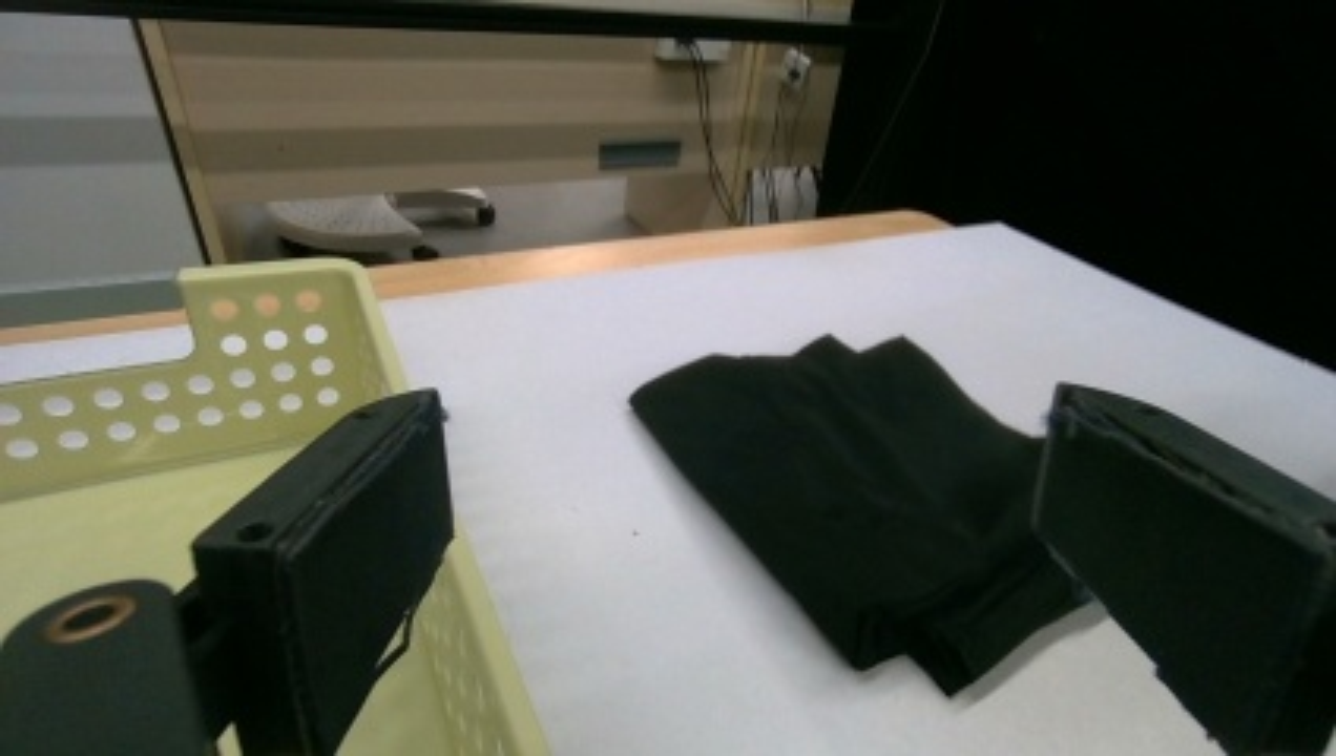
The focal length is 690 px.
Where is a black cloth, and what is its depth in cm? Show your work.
Pixel: (855, 467)
Edges: (774, 357), (1019, 637)
Size in pixels = sqrt((1019 - 774)^2 + (637 - 357)^2) = 372 px
Actual size: about 17.5 cm
Distance from the camera = focal length * actual size / size in pixels = 690 * 17.5 / 372 = 32.5 cm
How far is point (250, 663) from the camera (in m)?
0.06
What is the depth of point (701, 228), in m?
1.90
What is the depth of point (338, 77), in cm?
122.7
